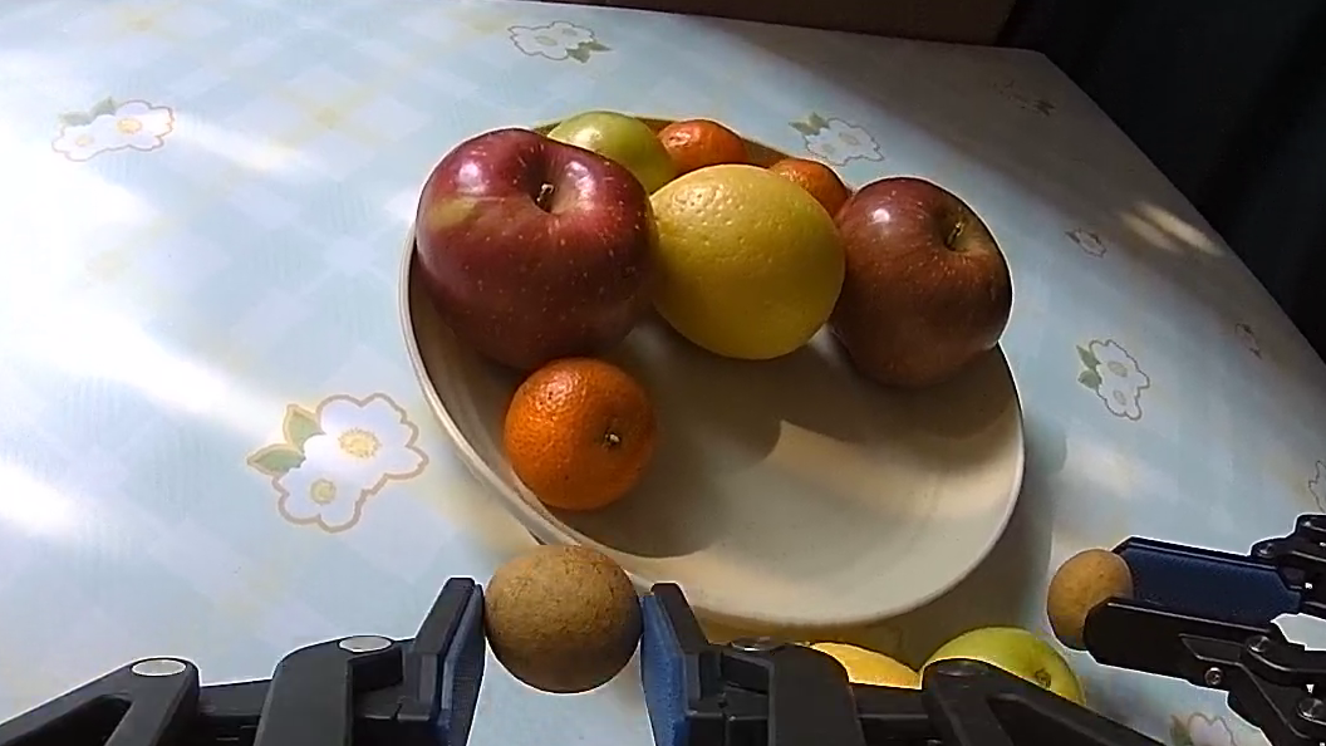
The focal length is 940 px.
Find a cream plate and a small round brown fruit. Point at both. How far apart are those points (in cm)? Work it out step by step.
Cream plate: at (808, 496), depth ≈ 26.9 cm
Small round brown fruit: at (563, 621), depth ≈ 14.1 cm
Difference in the image plane ≈ 7.3 cm
Depth difference = 26.9 − 14.1 = 12.8 cm
Distance = √(difference in the image plane² + depth difference²) = √(7.3² + 12.8²) = 14.7 cm
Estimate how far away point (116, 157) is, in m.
0.300
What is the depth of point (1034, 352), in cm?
34.8
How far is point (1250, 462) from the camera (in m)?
0.340
